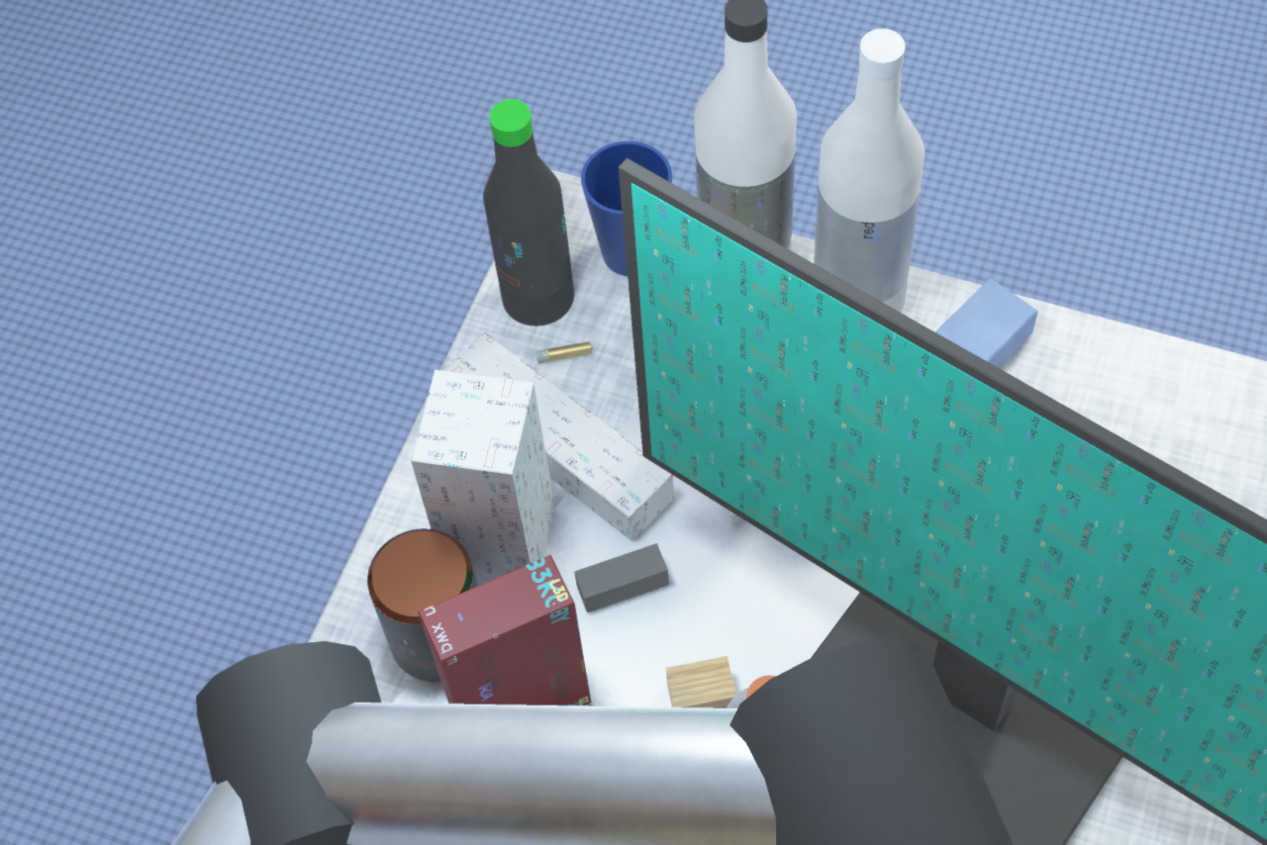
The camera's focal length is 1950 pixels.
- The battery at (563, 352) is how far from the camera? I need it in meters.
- about 1.56 meters
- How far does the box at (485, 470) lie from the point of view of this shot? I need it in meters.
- about 1.31 meters
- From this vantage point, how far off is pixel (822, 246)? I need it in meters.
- about 1.50 meters
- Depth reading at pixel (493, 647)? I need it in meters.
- about 1.27 meters
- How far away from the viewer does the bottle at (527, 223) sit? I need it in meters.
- about 1.47 meters
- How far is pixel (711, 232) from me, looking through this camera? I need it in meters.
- about 1.09 meters
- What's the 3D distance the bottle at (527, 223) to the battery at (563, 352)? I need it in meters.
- about 0.14 meters
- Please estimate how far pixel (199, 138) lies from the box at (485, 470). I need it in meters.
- about 1.53 meters
